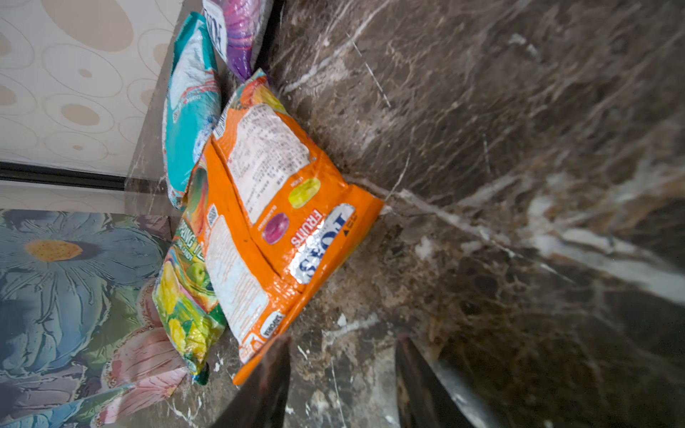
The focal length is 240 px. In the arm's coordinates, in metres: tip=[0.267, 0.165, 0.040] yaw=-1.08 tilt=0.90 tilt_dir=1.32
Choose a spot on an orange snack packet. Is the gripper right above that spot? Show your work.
Orange snack packet: at (298, 219)
Where the gripper would land: (381, 327)
Error right in the picture ≈ -0.025 m
Error up in the picture ≈ 0.050 m
Picture right, in the arm's axes = (cos(yaw), sin(yaw)) = (cos(-1.08), sin(-1.08)) = (0.471, -0.882)
Picture up, in the arm's axes = (-sin(yaw), cos(yaw)) = (0.882, 0.471)
Move = error right * picture right + error up * picture up = -0.025 * (0.471, -0.882) + 0.050 * (0.882, 0.471) = (0.032, 0.046) m
New position = tip + move = (0.267, 0.165) + (0.032, 0.046) = (0.299, 0.211) m
Distance to move = sqrt(0.032^2 + 0.046^2) = 0.056 m
Lined up (within 0.02 m)? 0.056 >= 0.02, so no
